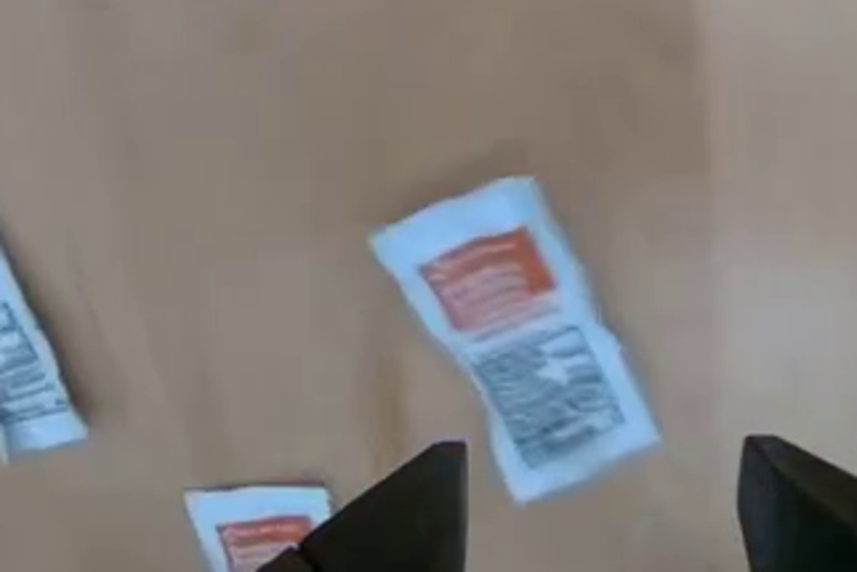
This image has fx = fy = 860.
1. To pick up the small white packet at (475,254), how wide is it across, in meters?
0.027 meters
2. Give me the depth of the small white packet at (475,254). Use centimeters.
15.6 centimeters
